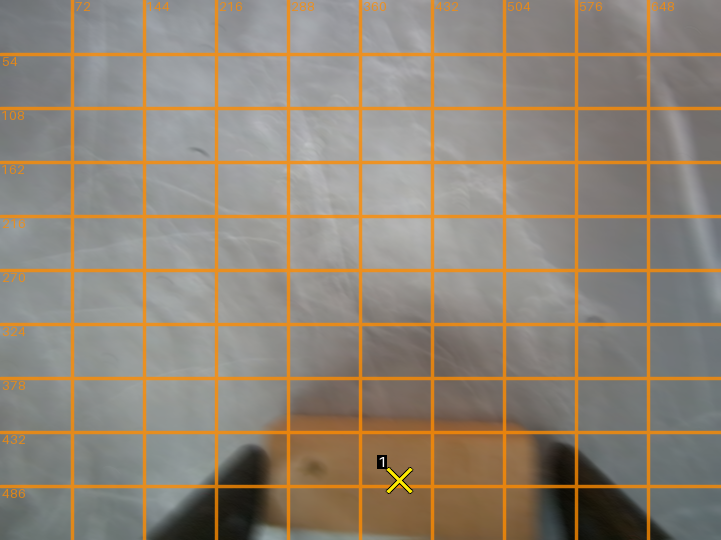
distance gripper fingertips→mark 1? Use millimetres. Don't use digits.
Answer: Five millimetres
